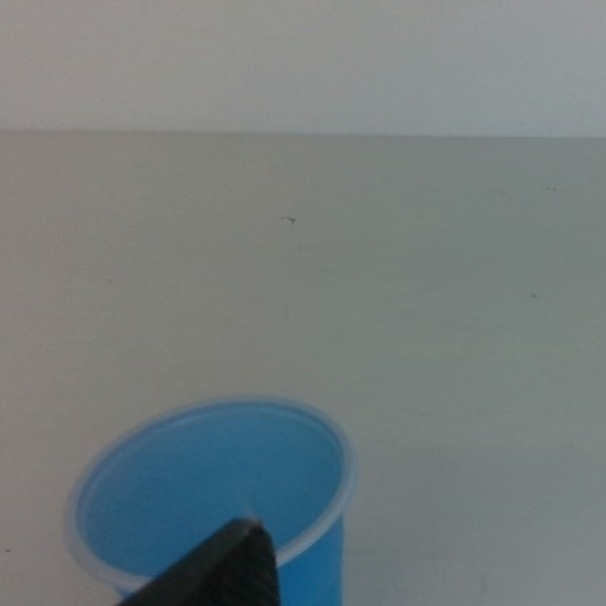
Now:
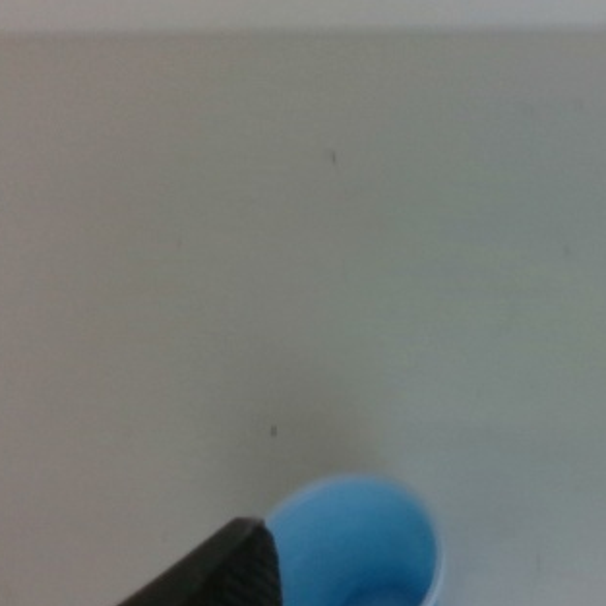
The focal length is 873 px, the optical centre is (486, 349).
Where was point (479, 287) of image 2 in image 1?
[433, 324]
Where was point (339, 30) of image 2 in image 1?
[314, 135]
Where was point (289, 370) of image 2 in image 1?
[205, 392]
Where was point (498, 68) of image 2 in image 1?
[469, 164]
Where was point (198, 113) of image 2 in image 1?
[157, 188]
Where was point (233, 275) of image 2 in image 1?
[161, 311]
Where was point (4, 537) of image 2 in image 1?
out of view
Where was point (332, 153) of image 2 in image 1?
[289, 219]
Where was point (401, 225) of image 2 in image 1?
[354, 274]
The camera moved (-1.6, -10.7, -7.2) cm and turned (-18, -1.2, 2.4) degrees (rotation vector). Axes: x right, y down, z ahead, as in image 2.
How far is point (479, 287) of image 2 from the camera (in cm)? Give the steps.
Match in image 1: (433, 324)
Lens distortion: small
With the camera's turn undone = (433, 324) rotated by (18, 1.2, -2.4) degrees = (442, 40)
Shift in y = 40 - 287 = -247 px
Pixels from centre = 40 - 349 = -309 px
Depth = (focal length × move down - pixels from centre × move ahead) / shift = (873 × (-10.7) - (-309) × (-7.2)) / (-247) = (-9341.1 - 2224.8) / (-247) = -11565.9 / (-247) = 46.8 cm
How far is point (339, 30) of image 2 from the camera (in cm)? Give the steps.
Match in image 1: (314, 135)
Lens distortion: small
With the camera's turn undone = (314, 135) rotated by (18, 1.2, -2.4) degrees = (294, -181)
Shift in y = -181 - 30 = -211 px
Pixels from centre = -181 - 349 = -530 px
Depth = (focal length × move down - pixels from centre × move ahead) / shift = (873 × (-10.7) - (-530) × (-7.2)) / (-211) = (-9341.1 - 3816) / (-211) = -13157.1 / (-211) = 62.4 cm
